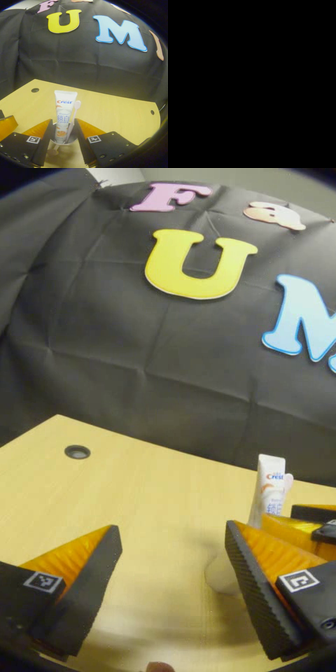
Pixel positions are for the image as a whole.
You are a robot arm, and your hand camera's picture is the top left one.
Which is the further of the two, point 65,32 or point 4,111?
point 65,32

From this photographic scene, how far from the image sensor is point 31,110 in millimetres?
261

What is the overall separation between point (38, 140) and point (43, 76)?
68.7 cm

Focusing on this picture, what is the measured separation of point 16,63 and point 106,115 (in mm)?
999

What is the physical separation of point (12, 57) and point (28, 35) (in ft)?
1.109

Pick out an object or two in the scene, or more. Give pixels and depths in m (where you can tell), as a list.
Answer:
- upright toothpaste (64, 111): 0.110 m
- light wooden desktop (113, 116): 0.314 m
- white cup (64, 140)

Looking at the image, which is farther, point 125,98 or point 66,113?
point 125,98

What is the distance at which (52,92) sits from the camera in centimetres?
42.8

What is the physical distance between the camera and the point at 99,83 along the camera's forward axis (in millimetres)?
552

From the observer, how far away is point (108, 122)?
0.910 ft

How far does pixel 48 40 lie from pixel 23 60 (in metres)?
0.402

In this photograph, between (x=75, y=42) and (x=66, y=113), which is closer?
(x=66, y=113)

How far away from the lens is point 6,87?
0.484 meters

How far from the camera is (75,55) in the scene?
1.678ft

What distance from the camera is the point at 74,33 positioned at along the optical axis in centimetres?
43.8

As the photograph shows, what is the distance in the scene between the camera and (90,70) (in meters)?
0.532

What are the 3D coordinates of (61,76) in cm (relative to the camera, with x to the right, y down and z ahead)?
(-18.3, -7.0, 59.9)

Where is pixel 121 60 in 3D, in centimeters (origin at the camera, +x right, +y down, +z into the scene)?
(26.7, -17.4, 43.9)
